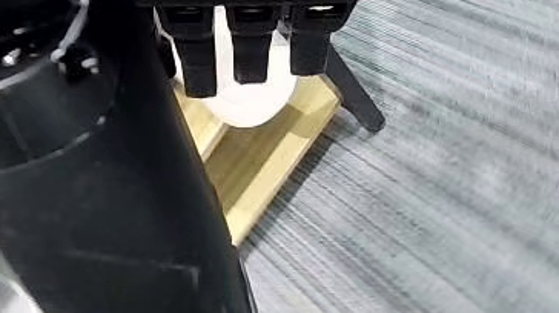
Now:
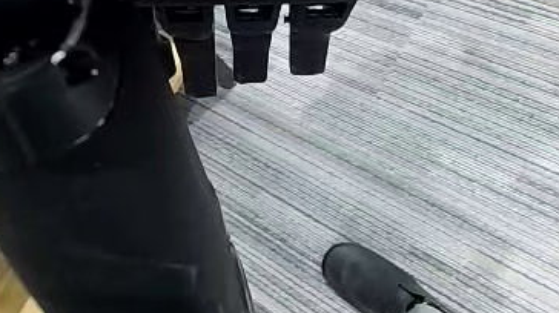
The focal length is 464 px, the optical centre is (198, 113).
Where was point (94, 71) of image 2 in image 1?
on the gripper
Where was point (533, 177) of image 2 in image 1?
out of view
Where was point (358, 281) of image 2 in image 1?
out of view
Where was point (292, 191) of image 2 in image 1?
[441, 258]
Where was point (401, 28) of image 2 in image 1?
out of view
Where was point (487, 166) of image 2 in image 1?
out of view
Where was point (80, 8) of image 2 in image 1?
on the gripper
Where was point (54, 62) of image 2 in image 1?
on the gripper
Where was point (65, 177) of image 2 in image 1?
on the gripper
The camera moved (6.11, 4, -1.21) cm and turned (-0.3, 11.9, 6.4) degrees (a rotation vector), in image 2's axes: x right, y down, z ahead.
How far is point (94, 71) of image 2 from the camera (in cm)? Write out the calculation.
In image 1: it moves with the camera, so can't triangulate
Depth ≈ 6.1 cm
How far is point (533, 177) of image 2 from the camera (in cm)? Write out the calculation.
In image 1: out of view, so can't triangulate
Depth ≈ 54.2 cm
